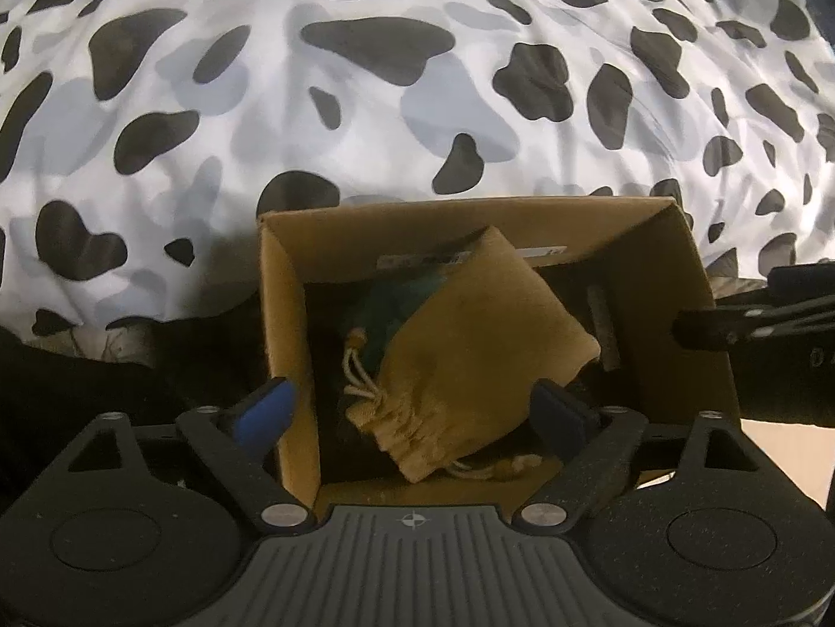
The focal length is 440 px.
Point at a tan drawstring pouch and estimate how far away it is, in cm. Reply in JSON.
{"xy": [460, 369], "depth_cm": 22.3}
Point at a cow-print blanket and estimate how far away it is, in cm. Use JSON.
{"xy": [165, 68], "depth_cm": 23.2}
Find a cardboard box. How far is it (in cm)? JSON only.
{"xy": [634, 246], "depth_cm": 29.1}
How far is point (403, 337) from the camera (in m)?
0.224
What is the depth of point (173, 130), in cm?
22.5
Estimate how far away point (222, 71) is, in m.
0.236
